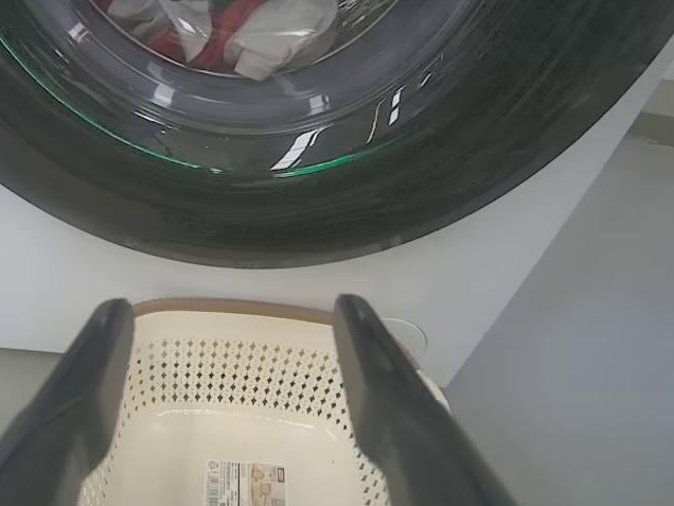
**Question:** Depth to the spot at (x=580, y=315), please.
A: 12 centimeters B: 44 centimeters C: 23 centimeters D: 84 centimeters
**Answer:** D

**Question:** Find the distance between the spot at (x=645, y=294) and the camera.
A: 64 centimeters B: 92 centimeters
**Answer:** B

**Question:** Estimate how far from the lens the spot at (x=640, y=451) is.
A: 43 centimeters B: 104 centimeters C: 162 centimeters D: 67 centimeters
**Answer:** D

